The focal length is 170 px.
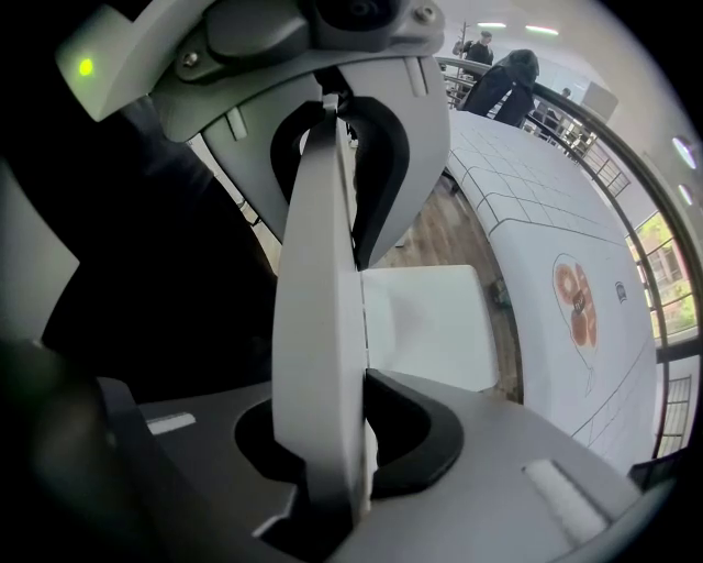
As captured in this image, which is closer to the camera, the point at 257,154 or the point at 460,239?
the point at 257,154

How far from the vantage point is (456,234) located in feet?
3.309

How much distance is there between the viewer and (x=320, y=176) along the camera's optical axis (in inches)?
2.93

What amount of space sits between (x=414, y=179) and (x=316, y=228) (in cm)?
5.0

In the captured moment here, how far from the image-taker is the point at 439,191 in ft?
3.791

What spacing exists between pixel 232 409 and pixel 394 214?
0.357 feet

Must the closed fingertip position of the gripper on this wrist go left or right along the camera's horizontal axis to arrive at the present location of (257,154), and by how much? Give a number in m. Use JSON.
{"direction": "left", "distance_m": 0.032}

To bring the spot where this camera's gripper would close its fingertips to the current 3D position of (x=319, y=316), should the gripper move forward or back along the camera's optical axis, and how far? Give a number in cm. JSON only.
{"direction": "back", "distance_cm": 5.7}

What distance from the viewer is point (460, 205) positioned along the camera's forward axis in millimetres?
1095

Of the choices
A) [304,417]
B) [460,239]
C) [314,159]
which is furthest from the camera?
[460,239]

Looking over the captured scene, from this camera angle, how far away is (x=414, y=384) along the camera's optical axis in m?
0.077

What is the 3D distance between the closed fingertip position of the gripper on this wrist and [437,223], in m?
1.221

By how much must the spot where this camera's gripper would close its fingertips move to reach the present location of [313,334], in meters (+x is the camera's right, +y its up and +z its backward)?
(-0.005, 0.039, 0.059)

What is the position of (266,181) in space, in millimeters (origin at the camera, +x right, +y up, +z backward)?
(-38, 46, -61)

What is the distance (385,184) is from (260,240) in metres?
1.344

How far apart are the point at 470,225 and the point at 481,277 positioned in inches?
16.32

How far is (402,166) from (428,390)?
0.332ft

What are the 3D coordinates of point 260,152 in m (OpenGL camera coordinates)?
(-0.037, 0.054, -0.051)

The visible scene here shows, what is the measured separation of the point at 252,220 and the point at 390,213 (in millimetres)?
1547

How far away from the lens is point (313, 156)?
0.262ft

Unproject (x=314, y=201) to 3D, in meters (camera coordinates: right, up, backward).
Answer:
(-0.017, 0.038, -0.068)

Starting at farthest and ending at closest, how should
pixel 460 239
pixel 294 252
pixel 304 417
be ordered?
1. pixel 460 239
2. pixel 294 252
3. pixel 304 417

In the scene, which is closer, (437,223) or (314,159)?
(314,159)

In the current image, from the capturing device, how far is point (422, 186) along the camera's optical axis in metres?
0.069

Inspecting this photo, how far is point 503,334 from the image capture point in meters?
0.751

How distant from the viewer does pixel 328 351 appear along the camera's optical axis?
45mm
